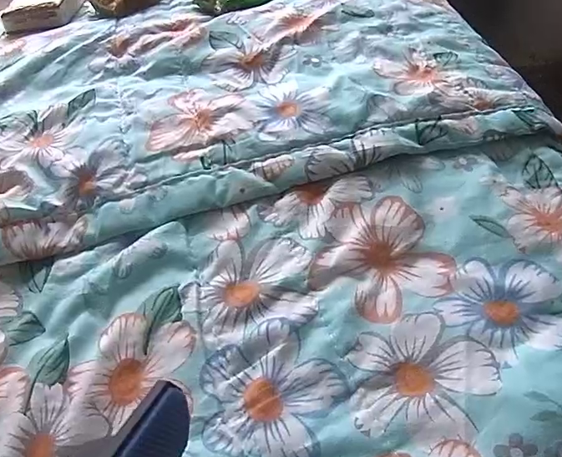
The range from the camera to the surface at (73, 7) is 0.455 m.
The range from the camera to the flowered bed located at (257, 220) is 0.277 m.
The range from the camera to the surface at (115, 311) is 0.241 m.
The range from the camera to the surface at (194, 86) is 0.354 m.
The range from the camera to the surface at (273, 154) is 0.300 m.
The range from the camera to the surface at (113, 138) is 0.310 m.
